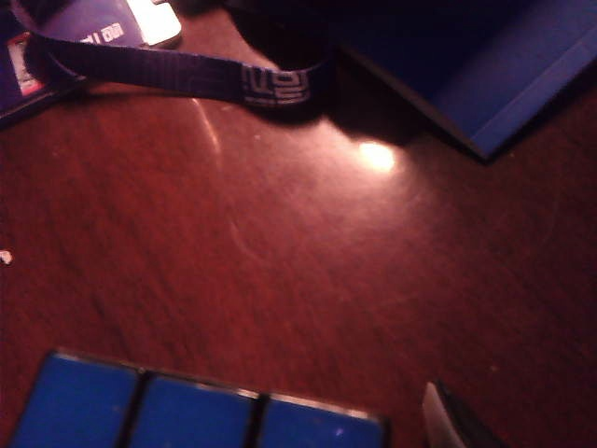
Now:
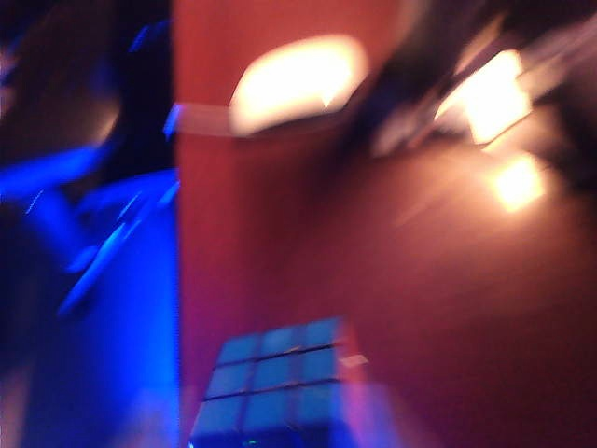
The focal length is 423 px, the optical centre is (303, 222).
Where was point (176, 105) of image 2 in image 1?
out of view
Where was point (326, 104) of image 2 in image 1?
out of view
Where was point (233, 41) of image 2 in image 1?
out of view
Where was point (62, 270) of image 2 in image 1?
out of view
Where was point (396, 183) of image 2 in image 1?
out of view
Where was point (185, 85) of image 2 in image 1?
out of view
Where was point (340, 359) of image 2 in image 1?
moved
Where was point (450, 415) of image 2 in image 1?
out of view
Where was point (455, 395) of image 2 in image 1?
out of view
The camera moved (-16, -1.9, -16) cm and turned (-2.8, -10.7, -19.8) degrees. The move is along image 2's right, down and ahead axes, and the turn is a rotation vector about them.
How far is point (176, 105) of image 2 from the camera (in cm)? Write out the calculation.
Same point in image 1: out of view, so can't triangulate
Depth ≈ 41.1 cm
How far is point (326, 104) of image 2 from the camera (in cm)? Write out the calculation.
Same point in image 1: out of view, so can't triangulate
Depth ≈ 37.0 cm
